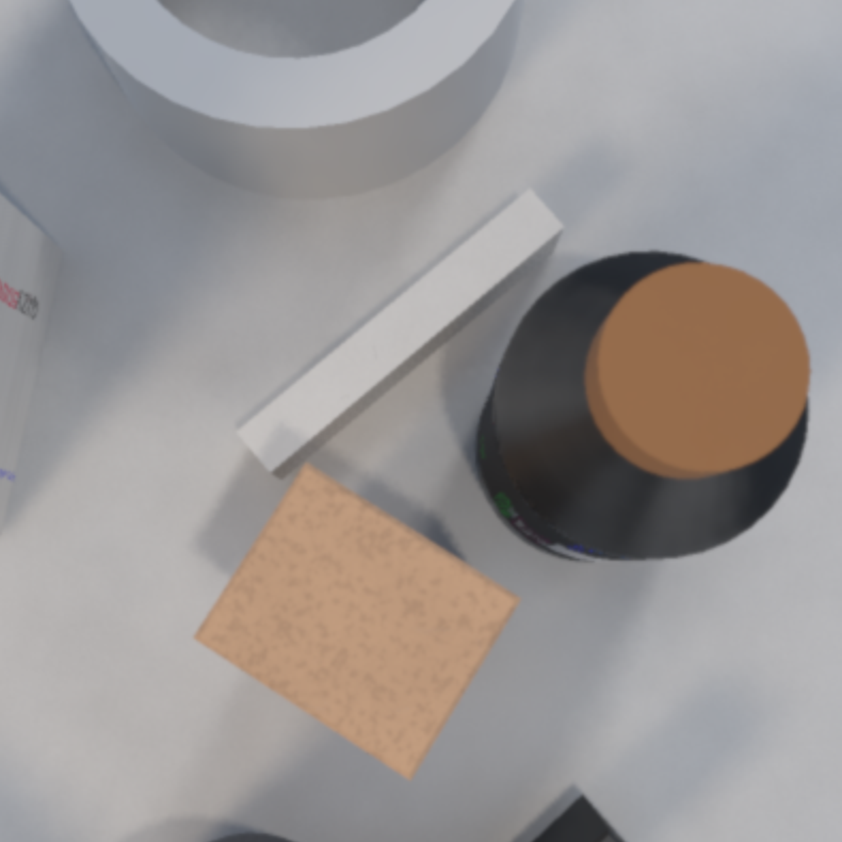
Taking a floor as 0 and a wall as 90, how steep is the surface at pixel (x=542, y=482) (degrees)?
60°

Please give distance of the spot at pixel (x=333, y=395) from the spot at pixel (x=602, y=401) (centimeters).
10.5 cm

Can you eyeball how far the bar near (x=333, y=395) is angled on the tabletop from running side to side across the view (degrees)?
40°

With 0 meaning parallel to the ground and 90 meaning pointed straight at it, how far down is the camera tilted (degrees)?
83°

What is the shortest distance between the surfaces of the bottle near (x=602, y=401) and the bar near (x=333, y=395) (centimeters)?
1.5 cm

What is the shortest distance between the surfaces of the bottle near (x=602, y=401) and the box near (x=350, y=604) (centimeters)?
1.4 cm

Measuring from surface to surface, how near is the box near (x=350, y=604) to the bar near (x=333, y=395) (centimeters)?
1.4 cm

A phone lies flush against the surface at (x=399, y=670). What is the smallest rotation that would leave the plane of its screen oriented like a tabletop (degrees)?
0°

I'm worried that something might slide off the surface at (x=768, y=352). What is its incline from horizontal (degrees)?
0°

